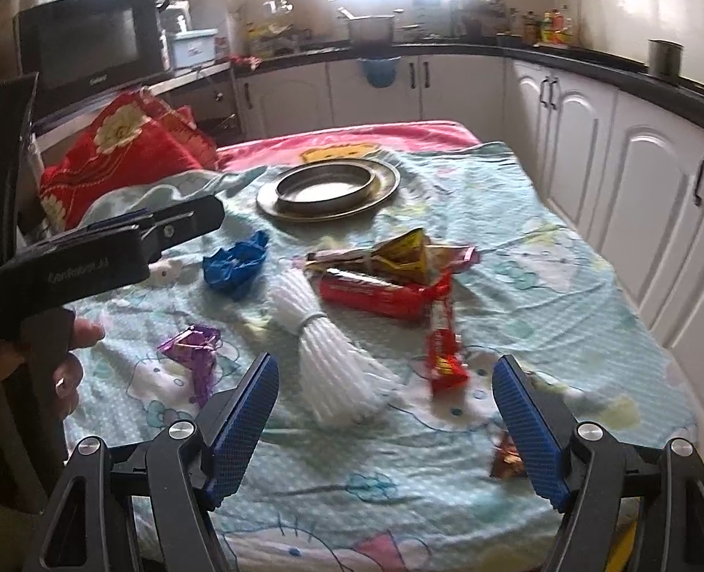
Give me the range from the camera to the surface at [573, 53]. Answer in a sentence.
The estimated depth of the surface at [573, 53] from the camera is 83.6 centimetres.

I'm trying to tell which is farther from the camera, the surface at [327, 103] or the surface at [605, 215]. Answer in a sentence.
Of the pair the surface at [327, 103] and the surface at [605, 215], the one farther out is the surface at [327, 103].

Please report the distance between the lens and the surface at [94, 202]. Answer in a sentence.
In camera coordinates, the surface at [94, 202] has a depth of 44.8 centimetres.

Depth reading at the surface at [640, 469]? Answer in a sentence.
In this image, the depth of the surface at [640, 469] is roughly 5.4 centimetres.

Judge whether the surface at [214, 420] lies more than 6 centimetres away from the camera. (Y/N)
Y

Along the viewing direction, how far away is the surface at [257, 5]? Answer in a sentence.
The camera sees the surface at [257, 5] at a depth of 146.1 centimetres.

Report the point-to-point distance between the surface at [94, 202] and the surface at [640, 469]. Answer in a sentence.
The straight-line distance between the surface at [94, 202] and the surface at [640, 469] is 65.7 centimetres.

